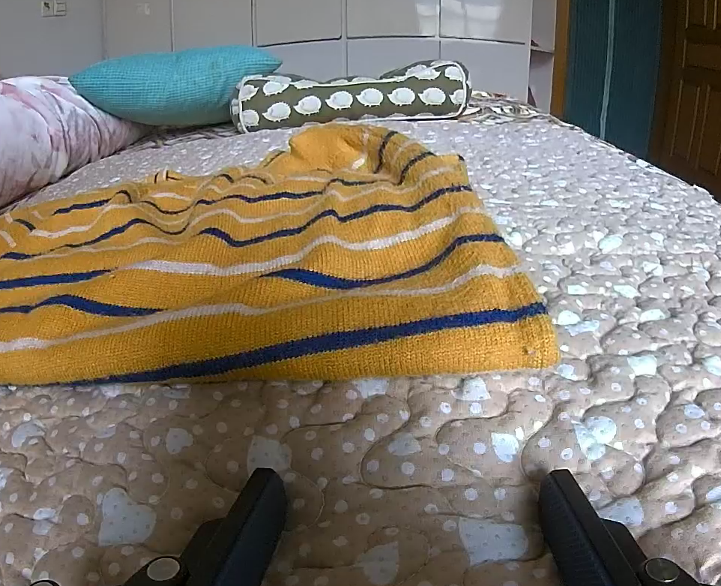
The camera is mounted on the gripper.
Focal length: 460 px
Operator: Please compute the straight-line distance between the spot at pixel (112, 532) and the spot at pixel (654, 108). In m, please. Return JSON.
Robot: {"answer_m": 3.61}
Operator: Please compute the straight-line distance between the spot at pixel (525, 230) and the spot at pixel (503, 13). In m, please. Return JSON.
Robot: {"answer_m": 2.19}
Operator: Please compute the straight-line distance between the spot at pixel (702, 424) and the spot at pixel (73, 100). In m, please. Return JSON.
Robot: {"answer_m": 0.99}
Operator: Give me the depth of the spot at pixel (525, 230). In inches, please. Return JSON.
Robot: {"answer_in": 10}
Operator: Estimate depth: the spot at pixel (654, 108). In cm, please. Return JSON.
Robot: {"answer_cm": 263}
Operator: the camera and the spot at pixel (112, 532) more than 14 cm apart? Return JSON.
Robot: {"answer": false}
